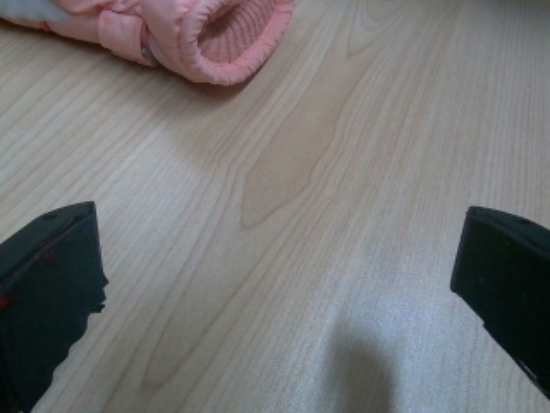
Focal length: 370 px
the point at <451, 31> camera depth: 23.4 centimetres
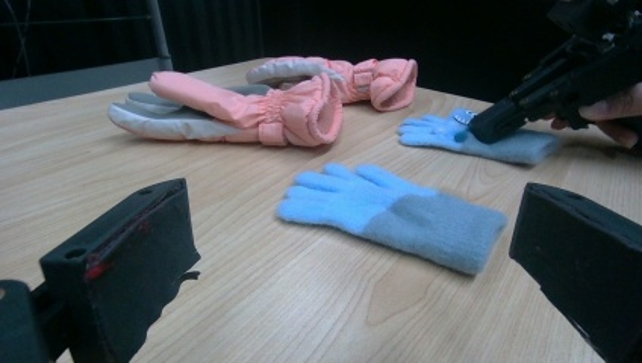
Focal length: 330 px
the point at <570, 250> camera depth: 7.4 centimetres
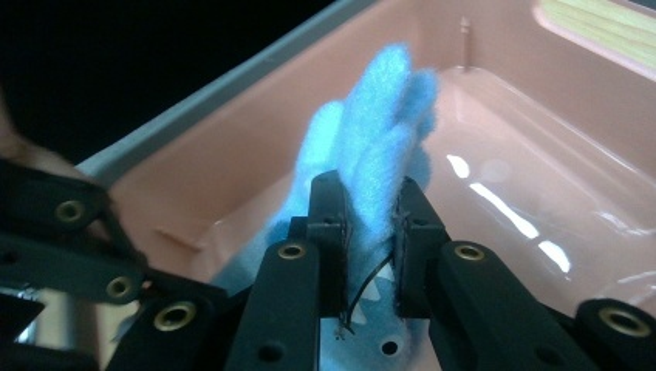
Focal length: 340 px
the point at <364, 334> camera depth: 8.2 centimetres
